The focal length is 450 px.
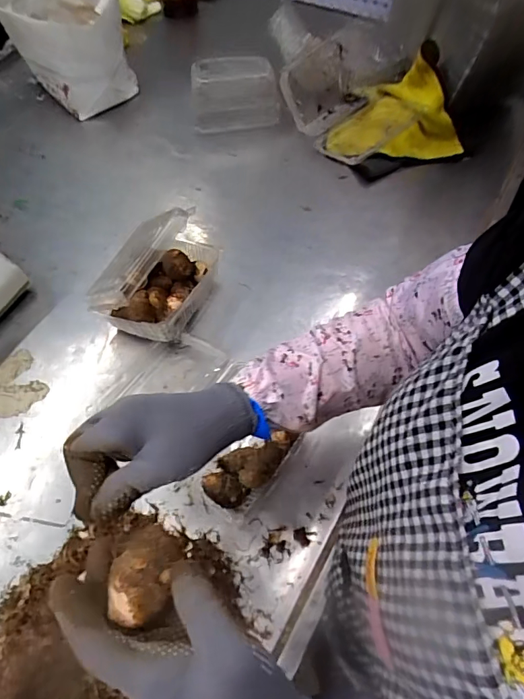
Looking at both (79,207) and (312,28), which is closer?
(79,207)

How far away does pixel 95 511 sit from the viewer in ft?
0.948

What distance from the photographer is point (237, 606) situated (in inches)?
19.10

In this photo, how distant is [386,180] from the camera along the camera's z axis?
0.787m

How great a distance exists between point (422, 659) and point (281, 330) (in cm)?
46.7

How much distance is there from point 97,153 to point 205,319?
1.400 feet

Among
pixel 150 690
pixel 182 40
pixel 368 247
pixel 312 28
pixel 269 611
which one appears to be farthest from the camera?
pixel 182 40

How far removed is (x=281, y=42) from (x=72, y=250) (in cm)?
56.0

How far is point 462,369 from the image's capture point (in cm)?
26.2

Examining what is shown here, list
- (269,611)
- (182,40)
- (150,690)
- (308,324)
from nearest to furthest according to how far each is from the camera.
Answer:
(150,690) → (269,611) → (308,324) → (182,40)

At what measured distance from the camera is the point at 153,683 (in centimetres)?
23.7

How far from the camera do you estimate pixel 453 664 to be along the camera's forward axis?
0.711 feet

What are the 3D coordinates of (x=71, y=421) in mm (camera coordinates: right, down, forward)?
(-251, 95, 589)

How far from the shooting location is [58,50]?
81.4cm

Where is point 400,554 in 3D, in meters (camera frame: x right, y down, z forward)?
(0.083, 0.123, 0.269)

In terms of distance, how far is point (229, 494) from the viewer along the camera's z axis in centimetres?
50.7

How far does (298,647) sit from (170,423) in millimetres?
295

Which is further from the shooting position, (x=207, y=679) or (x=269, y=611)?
(x=269, y=611)

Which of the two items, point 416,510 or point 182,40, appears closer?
point 416,510

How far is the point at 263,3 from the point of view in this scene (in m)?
1.075

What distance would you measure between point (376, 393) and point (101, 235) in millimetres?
565

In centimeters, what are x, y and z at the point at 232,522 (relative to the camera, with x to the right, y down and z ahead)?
(-3.4, 20.3, 52.7)

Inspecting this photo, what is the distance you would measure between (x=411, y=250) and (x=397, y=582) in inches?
22.77
